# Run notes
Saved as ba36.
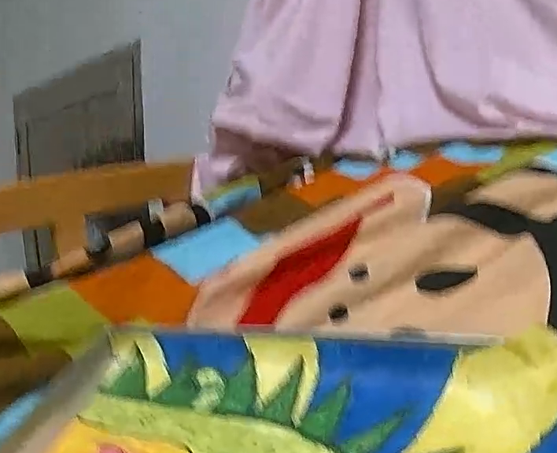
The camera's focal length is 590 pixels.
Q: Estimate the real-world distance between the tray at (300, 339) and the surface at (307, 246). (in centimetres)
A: About 11.1 cm apart.
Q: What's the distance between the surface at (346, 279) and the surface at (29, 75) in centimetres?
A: approx 202.4 cm
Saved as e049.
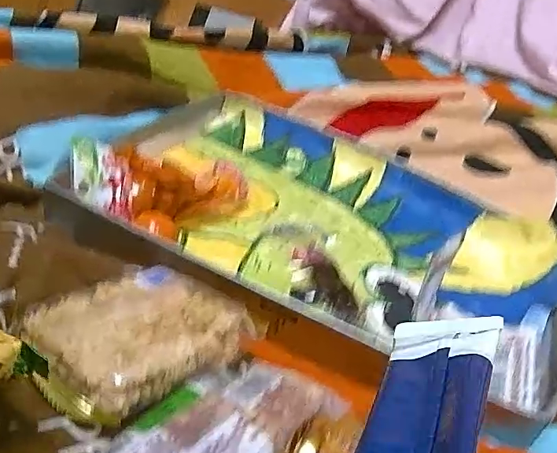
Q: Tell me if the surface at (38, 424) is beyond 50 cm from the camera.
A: no
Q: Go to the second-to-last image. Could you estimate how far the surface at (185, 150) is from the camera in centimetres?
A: 146.5 cm, roughly.
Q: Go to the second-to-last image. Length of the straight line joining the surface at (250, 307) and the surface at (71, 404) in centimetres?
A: Roughly 16.1 cm.
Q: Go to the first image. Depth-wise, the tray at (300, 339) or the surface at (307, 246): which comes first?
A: The tray at (300, 339) sits closer.
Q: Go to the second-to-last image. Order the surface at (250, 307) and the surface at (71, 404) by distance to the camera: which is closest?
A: That would be the surface at (71, 404).
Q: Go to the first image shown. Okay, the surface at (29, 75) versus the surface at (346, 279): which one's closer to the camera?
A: The surface at (346, 279).
